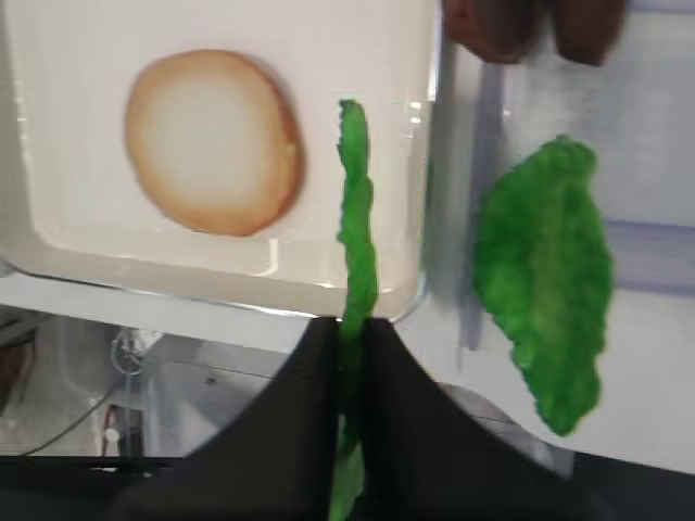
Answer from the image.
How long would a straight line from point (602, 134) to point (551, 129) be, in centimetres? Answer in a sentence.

The direct distance between point (602, 134) and point (551, 129) works out to 2.3 centimetres.

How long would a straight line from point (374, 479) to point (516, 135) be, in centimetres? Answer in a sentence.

Going straight from point (374, 479) to point (516, 135) covers 20.5 centimetres.

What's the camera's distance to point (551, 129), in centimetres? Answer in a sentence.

Point (551, 129) appears at a camera distance of 25.5 centimetres.

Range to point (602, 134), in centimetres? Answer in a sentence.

The scene depth at point (602, 134) is 25.0 centimetres.

